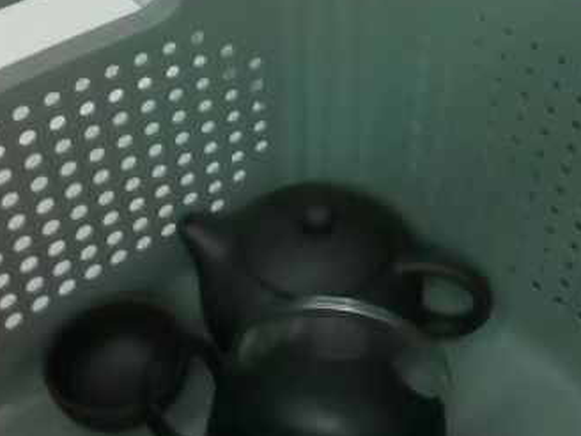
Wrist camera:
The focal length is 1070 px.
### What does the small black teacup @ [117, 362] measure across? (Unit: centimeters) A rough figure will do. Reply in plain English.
From the image, the width of the small black teacup @ [117, 362] is estimated at 5 centimeters.

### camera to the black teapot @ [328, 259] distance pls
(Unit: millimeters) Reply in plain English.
The black teapot @ [328, 259] lies at roughly 379 millimeters from the camera.

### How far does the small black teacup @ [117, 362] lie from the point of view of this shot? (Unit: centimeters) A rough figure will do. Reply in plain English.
The distance between the lens and the small black teacup @ [117, 362] is 39 centimeters.

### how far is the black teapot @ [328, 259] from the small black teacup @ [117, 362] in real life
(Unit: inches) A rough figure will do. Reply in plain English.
Straight-line distance, the small black teacup @ [117, 362] to the black teapot @ [328, 259]: 3 inches.

